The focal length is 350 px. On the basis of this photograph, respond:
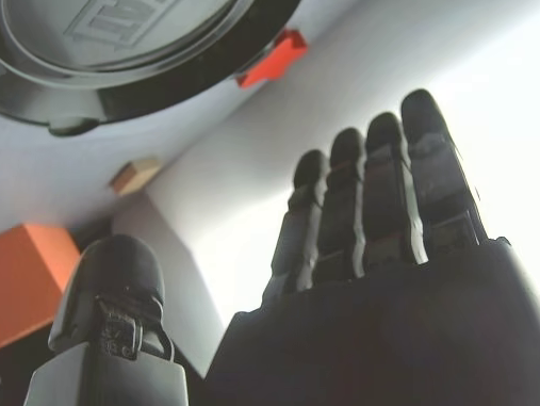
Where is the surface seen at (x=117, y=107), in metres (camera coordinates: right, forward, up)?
(-0.088, 0.219, 0.055)

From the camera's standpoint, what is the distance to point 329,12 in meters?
0.270

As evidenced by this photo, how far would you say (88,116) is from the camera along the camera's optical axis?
20.9cm

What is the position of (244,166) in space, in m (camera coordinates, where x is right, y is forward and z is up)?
(-0.028, 0.403, 0.040)

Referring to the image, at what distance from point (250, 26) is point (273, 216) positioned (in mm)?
231

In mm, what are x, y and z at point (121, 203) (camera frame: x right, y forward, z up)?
(-195, 492, -1)

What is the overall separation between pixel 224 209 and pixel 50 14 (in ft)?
0.983

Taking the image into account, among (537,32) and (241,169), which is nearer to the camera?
(537,32)

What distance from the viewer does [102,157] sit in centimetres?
32.1

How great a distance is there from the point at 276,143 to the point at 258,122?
2.8 centimetres

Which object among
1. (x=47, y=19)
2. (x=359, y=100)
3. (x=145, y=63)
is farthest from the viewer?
(x=359, y=100)

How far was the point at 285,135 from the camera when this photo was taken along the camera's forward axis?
364 millimetres

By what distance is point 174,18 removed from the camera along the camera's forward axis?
191 millimetres

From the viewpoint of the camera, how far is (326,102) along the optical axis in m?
0.328

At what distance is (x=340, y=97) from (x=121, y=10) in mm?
198

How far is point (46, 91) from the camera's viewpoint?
18.3 centimetres

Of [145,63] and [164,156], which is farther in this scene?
[164,156]

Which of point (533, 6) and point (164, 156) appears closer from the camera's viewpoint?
point (533, 6)

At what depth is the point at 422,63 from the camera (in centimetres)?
27.6

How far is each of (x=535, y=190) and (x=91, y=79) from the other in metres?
0.332

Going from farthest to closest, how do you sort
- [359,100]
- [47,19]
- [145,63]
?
[359,100]
[145,63]
[47,19]

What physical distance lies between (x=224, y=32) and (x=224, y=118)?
17.0 cm

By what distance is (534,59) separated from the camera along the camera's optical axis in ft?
0.794
